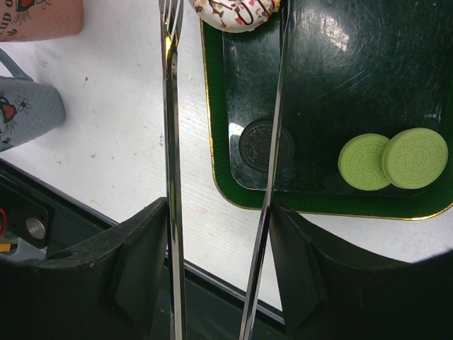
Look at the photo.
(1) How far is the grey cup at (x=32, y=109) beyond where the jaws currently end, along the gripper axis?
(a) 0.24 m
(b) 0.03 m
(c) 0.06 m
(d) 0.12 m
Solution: d
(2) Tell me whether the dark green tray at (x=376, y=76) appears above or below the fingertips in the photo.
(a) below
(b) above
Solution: b
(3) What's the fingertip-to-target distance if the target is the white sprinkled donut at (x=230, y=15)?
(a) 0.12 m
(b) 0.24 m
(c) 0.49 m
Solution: a
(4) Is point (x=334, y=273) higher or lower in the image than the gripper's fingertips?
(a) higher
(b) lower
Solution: b
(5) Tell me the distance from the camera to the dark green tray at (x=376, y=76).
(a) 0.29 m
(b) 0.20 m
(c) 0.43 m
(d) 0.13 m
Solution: b
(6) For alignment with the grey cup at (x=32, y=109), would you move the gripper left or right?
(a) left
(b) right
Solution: a
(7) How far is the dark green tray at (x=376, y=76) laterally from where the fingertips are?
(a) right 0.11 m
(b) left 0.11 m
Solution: a
